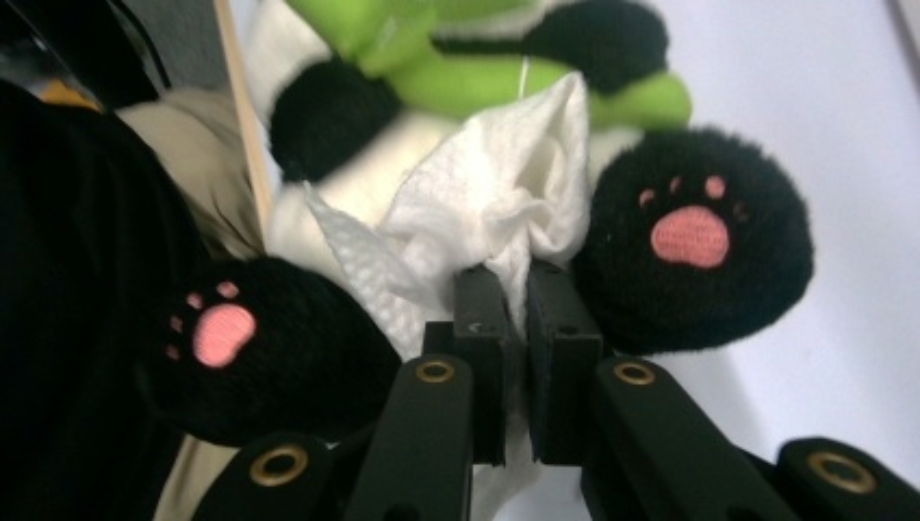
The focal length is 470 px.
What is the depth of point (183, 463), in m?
0.307
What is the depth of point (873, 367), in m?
0.206
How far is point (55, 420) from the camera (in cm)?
25.3
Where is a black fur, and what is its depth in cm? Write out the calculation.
Location: (665, 307)
Edges: (681, 130), (700, 349)
Apparent size = √((700 − 681)² + (349 − 130)²) = 220 px
Physical size ≈ 5.1 cm
Distance from the camera = focal length × physical size / apparent size = 470 × 5.1 / 220 = 10.9 cm
